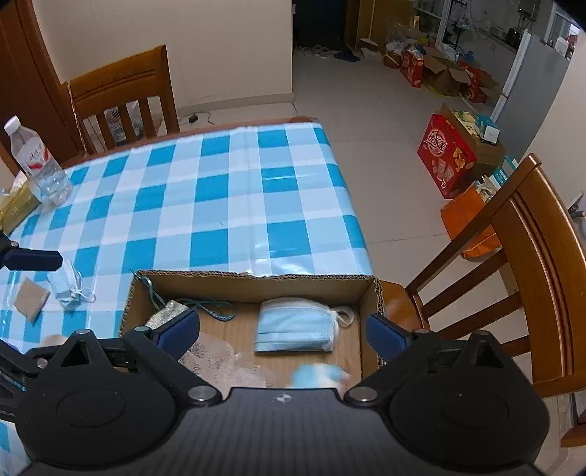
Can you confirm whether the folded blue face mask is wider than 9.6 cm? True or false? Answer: false
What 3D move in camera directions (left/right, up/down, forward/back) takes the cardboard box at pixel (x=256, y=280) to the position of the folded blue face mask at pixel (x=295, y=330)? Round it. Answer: right: 4 cm, then down: 5 cm, then forward: 0 cm
